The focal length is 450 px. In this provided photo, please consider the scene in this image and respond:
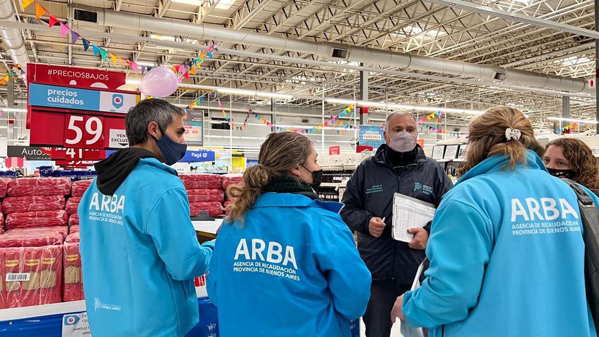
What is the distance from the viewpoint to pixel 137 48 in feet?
49.9

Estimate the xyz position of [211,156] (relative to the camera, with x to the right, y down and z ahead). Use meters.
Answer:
(-2.70, -0.36, 13.80)

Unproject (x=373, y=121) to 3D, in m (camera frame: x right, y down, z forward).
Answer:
(4.91, -3.12, 29.77)

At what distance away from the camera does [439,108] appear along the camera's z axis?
17.0 m

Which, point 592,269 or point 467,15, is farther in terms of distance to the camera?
point 467,15

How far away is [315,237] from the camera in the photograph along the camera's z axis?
58.5 inches

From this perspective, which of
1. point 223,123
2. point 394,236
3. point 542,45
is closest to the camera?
point 394,236

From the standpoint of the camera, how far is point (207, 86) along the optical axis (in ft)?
50.0

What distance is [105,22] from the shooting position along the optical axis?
10.3 metres

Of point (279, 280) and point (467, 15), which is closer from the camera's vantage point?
point (279, 280)

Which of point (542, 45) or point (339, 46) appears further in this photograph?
point (542, 45)

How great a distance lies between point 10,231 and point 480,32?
1393 cm

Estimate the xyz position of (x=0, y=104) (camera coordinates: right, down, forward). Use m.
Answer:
(-14.26, -3.06, 21.55)

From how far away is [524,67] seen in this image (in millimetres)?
17656

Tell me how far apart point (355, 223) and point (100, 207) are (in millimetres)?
1299

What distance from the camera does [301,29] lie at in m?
13.7

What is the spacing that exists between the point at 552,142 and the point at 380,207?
965 mm

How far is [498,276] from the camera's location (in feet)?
4.34

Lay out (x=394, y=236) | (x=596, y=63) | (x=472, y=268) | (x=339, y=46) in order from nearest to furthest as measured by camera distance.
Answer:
1. (x=472, y=268)
2. (x=394, y=236)
3. (x=596, y=63)
4. (x=339, y=46)

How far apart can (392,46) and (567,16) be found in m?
5.15

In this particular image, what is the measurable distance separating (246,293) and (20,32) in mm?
11785

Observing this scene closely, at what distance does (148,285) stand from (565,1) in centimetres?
1388

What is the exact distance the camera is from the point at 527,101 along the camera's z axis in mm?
23625
